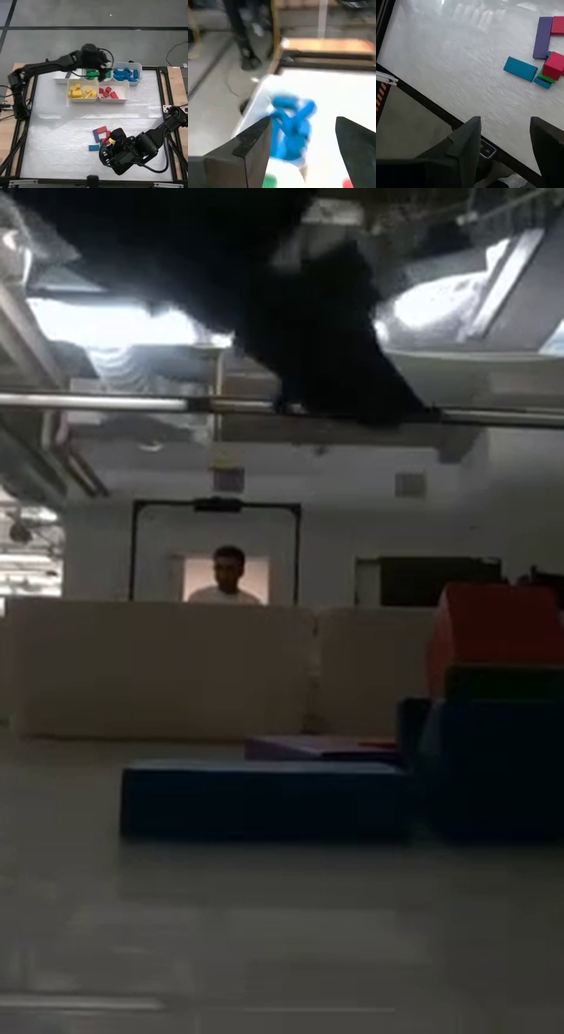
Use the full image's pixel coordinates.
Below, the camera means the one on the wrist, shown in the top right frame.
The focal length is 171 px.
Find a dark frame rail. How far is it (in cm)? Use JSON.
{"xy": [430, 104], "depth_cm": 43.4}
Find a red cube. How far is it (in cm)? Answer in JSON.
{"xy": [554, 64], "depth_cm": 26.2}
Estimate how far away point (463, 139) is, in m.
0.07
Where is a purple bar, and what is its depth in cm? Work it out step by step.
Location: (543, 38)
Opposite edges: (539, 59), (546, 17)
Span in pixels = √((546 − 539)² + (59 − 17)²) = 43 px
Physical span ≈ 7.6 cm
Depth = focal length × physical span ÷ span in pixels = 171 × 7.6 ÷ 43 = 30.2 cm
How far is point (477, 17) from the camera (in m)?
0.38
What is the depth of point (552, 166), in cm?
7.4
